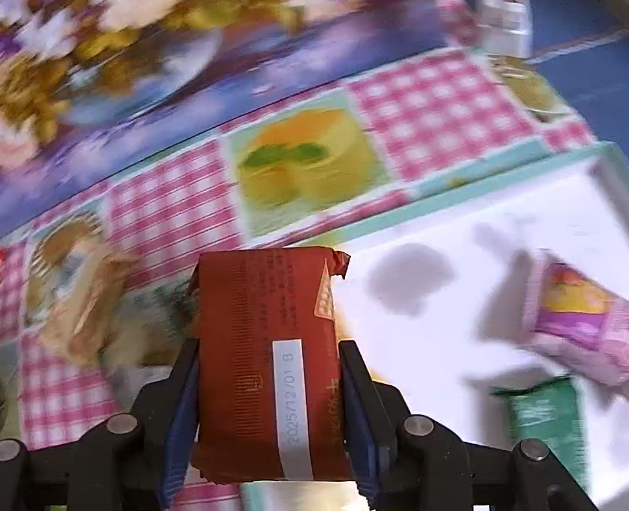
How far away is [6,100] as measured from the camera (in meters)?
0.268

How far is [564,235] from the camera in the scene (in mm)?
230

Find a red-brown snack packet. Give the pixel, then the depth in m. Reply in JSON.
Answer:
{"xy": [267, 364], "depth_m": 0.106}

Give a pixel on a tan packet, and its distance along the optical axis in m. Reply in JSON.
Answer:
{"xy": [85, 312], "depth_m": 0.260}

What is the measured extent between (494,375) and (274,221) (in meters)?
0.183

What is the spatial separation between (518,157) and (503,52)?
0.127 metres

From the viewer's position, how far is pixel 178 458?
7.8cm

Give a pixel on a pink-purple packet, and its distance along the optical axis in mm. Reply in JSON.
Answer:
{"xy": [596, 328], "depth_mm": 168}

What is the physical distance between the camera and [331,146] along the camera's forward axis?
30.6 centimetres

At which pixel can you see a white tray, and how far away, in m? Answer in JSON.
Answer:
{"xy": [427, 235], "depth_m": 0.254}

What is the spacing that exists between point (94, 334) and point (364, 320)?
201 millimetres

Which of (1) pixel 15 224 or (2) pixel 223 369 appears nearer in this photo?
(2) pixel 223 369

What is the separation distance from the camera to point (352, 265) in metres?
0.258

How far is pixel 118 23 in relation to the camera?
0.837 ft

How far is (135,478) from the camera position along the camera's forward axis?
0.208 ft

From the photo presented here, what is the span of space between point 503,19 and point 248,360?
0.342 meters

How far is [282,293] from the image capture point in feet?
0.377

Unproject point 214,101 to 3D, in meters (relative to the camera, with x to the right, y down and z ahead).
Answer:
(-0.086, -0.138, 0.328)

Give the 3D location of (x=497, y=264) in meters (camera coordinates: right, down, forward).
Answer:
(0.116, 0.007, 0.235)

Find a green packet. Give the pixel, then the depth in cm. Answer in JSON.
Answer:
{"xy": [549, 427], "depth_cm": 16.5}

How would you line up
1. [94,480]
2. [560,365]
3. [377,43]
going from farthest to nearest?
[377,43] → [560,365] → [94,480]

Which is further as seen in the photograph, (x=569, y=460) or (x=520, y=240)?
(x=520, y=240)
